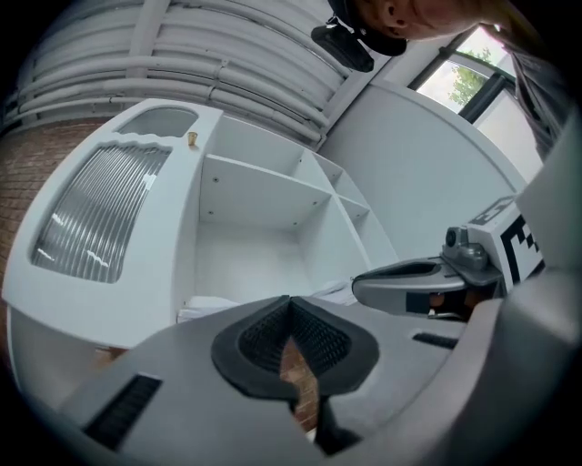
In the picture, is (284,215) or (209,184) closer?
(209,184)

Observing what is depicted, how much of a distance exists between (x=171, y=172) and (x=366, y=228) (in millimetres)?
720

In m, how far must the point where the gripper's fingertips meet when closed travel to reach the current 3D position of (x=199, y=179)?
0.296

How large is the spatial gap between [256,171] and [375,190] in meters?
0.926

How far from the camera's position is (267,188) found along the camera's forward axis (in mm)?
371

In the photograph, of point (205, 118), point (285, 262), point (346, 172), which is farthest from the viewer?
point (346, 172)

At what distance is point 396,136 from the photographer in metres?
0.742

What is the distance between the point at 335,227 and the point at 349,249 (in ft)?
0.294

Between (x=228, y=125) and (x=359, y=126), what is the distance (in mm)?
1188

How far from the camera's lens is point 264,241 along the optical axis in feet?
1.654

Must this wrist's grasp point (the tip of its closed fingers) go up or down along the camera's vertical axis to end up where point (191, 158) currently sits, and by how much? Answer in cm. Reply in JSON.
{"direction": "up", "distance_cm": 18.2}

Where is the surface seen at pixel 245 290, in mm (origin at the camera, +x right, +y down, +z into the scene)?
(-132, 177, 378)

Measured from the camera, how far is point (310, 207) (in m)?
0.492

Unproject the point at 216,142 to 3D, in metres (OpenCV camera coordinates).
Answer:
(-0.296, -0.360, 0.466)

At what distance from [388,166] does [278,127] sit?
93.9cm

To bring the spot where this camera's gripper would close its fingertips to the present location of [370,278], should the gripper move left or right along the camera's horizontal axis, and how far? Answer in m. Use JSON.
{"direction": "right", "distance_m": 0.069}

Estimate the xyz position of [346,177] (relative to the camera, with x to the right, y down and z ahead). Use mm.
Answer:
(327, -311, 745)

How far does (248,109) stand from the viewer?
81.4 cm

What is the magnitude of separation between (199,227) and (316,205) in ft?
1.332

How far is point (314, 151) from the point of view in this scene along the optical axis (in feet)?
4.255

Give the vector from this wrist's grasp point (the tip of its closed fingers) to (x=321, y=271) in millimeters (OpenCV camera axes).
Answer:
(102, 89, 355)

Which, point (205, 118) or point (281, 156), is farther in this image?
point (281, 156)

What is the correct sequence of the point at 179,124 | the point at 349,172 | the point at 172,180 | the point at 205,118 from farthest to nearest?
the point at 349,172 > the point at 205,118 > the point at 179,124 > the point at 172,180

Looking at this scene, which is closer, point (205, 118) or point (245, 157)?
point (205, 118)

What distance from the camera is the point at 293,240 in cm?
57.9

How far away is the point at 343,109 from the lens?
1098mm

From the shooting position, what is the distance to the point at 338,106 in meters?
1.065
